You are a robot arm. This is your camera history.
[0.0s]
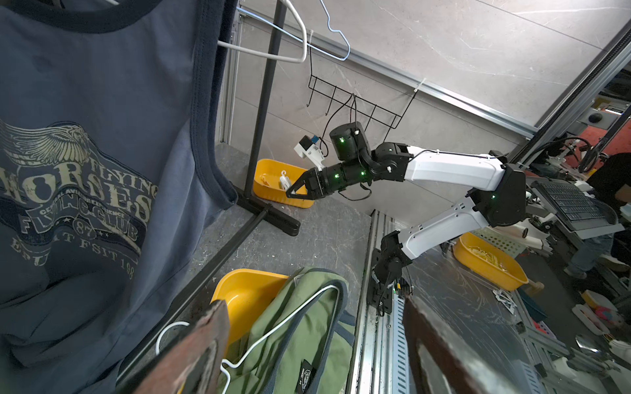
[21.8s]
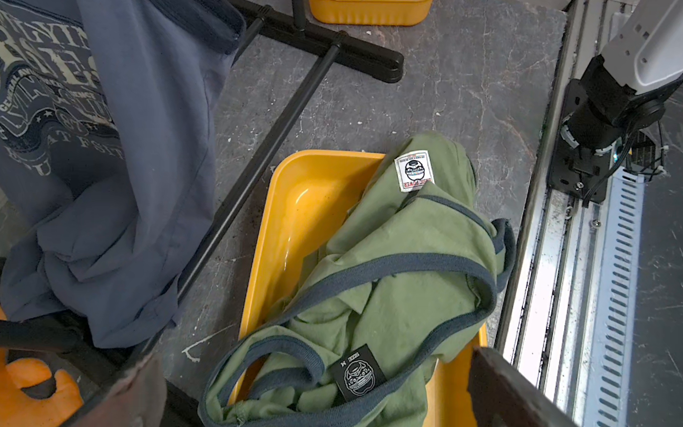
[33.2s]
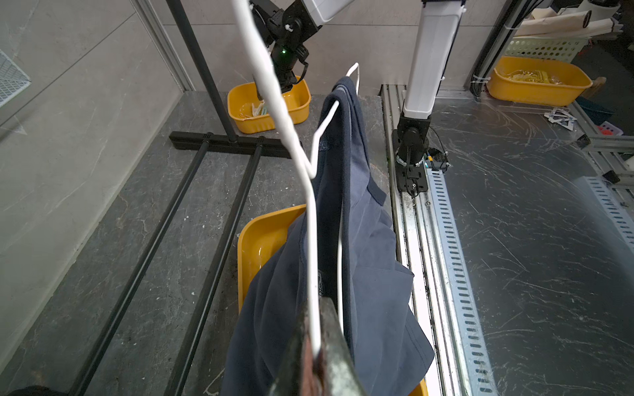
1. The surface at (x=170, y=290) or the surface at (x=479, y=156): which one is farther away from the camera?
the surface at (x=479, y=156)
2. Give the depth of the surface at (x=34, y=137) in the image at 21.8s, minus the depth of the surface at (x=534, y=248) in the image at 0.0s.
-559 millimetres
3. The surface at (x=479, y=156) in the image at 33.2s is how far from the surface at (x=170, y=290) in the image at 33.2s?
approximately 800 millimetres
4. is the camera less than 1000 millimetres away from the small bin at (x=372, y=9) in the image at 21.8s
yes
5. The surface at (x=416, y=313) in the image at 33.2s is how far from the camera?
approximately 415 millimetres
